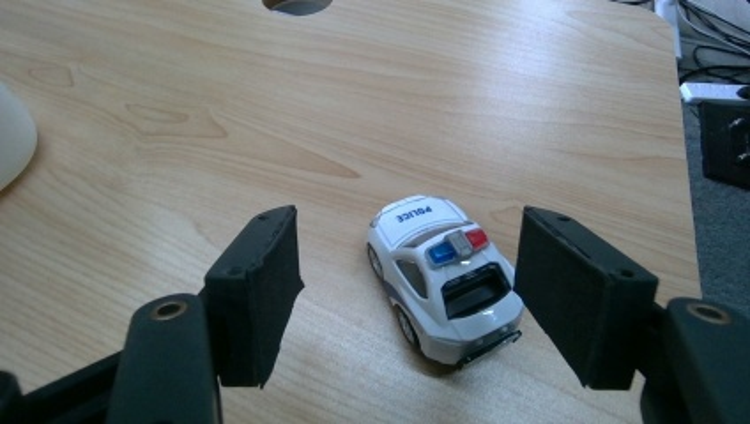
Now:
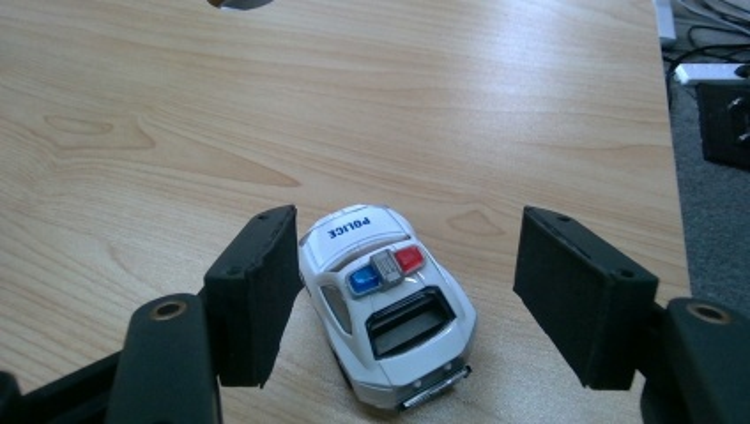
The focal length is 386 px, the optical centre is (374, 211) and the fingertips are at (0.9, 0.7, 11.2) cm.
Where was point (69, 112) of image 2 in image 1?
[148, 101]
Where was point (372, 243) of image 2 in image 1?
[436, 227]
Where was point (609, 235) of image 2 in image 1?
[630, 234]
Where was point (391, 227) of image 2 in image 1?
[451, 215]
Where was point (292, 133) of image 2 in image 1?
[350, 130]
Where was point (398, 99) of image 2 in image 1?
[442, 105]
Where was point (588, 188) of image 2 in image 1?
[612, 192]
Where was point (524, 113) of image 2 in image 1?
[555, 124]
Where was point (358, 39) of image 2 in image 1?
[404, 48]
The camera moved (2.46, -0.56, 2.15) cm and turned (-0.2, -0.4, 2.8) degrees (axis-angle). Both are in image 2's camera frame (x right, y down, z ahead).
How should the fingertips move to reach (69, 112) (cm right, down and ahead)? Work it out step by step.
Same point in image 1: (148, 101)
Lens distortion: small
Without the rotation = (148, 101) rotated by (0.2, 0.4, -2.8) degrees = (146, 111)
Parallax in x = 146 - 69 = 77 px
Pixels from centre = 146 - 374 = -228 px
Depth = (focal length · move right - pixels from centre · move ahead) / parallax = (386 · 2.46 - (-228) · 2.15) / 77 = (949.56 - (-490.2)) / 77 = 1439.76 / 77 = 18.7 cm
Right of the camera ≈ -14.9 cm
Down from the camera ≈ -4.9 cm
From the fingertips = (right, down, depth) - fingertips = (-14.9, -4.9, 18.7) - (0.9, 0.7, 11.2) = (-15.8, -5.6, 7.5) cm
Between the fingers? no
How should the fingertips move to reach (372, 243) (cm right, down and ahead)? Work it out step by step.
Same point in image 1: (436, 227)
Lens distortion: small
Without the rotation = (436, 227) rotated by (0.2, 0.4, -2.8) degrees = (439, 223)
Parallax in x = 439 - 372 = 67 px
Pixels from centre = 439 - 374 = 65 px
Depth = (focal length · move right - pixels from centre · move ahead) / parallax = (386 · 2.46 - 65 · 2.15) / 67 = (949.56 - 139.75) / 67 = 809.81 / 67 = 12.1 cm
Right of the camera = (x - centre x) · depth / focal length = (372 - 374) · 12.1 / 386 = -0.1 cm
Down from the camera = (y - centre y) · depth / focal length = (243 - 211) · 12.1 / 386 = 1.0 cm
From the fingertips = (right, down, depth) - fingertips = (-0.1, 1.0, 12.1) - (0.9, 0.7, 11.2) = (-1.0, 0.3, 0.9) cm
Between the fingers? maybe
